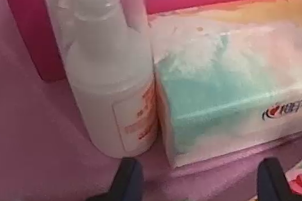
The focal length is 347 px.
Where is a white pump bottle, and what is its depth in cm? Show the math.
Position in the image: (111, 61)
Edge pixels: (62, 64), (152, 51)
Size in pixels = √((152 − 62)² + (64 − 51)²) = 91 px
Real size ≈ 4.3 cm
Depth = focal length × real size / size in pixels = 347 × 4.3 / 91 = 16.4 cm
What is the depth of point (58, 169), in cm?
19.4
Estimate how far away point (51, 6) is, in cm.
13.0
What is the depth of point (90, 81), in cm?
15.3
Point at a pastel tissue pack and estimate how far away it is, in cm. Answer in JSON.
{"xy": [257, 78], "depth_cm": 17.8}
